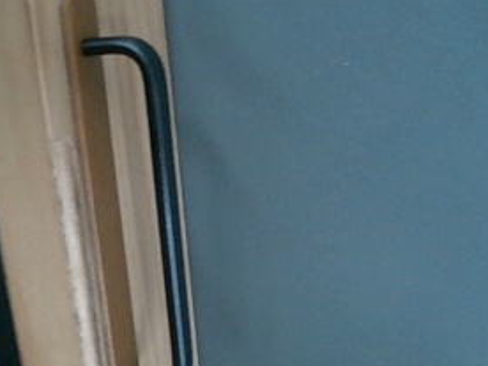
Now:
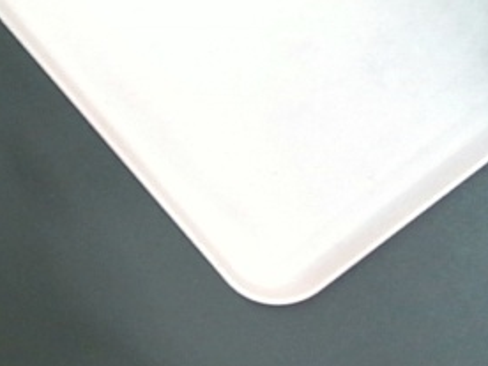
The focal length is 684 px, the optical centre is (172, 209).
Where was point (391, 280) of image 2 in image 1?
out of view
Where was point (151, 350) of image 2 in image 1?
out of view
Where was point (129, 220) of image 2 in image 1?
out of view
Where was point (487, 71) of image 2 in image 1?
out of view
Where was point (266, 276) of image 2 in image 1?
out of view
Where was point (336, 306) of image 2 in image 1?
out of view
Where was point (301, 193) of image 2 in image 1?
out of view
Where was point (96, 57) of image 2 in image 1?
out of view
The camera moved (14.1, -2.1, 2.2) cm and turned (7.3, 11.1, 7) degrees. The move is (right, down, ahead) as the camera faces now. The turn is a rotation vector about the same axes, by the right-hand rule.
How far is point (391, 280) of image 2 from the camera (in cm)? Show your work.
Same point in image 1: out of view, so can't triangulate
Estimated depth ≈ 37.2 cm
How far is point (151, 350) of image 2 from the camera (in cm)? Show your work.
Same point in image 1: out of view, so can't triangulate
Estimated depth ≈ 39.0 cm
